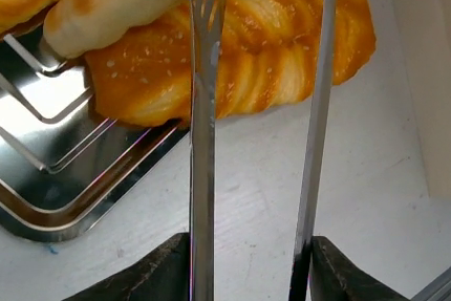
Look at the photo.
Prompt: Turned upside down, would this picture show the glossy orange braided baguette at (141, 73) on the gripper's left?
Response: No.

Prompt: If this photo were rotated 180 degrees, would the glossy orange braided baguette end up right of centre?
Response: Yes.

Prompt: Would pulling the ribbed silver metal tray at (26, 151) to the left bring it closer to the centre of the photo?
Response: No.

